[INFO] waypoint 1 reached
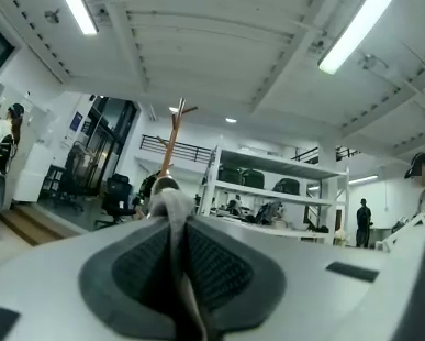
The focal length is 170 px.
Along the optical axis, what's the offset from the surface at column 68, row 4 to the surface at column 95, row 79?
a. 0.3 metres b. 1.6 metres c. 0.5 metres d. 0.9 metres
b.
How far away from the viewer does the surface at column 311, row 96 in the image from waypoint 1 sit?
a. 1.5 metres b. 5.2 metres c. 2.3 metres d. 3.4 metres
c.
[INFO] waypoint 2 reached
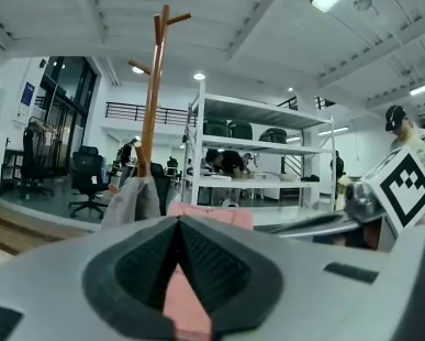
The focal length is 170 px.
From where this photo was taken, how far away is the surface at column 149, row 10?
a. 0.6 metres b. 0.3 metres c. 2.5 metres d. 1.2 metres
d.
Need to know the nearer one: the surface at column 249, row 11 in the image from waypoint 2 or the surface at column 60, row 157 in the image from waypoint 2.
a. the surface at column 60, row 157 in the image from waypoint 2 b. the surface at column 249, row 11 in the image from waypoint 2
b.
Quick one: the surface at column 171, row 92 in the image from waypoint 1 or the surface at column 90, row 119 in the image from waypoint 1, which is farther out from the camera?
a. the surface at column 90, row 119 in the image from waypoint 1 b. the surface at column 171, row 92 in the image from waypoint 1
a.
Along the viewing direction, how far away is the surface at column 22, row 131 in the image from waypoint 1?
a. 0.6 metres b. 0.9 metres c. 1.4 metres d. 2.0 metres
c.
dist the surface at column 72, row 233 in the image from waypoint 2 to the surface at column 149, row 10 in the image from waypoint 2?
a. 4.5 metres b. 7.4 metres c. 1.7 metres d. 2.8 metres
d.
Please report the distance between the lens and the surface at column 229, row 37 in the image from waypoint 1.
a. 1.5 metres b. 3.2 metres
a.
